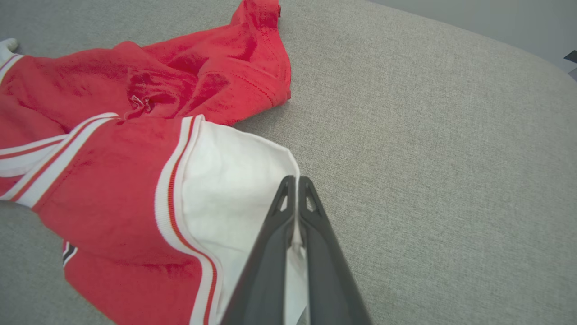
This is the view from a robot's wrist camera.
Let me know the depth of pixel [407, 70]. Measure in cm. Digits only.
23.2

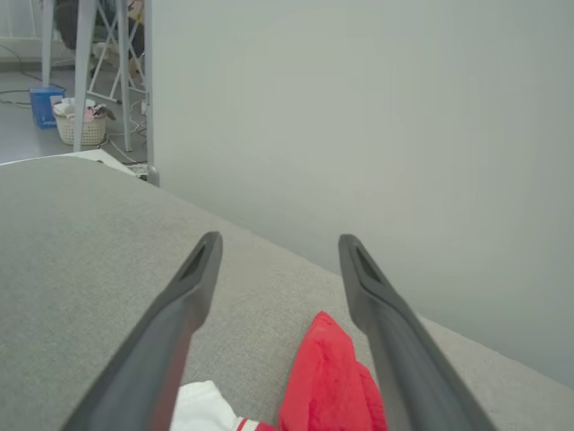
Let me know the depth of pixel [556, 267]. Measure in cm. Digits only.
47.4

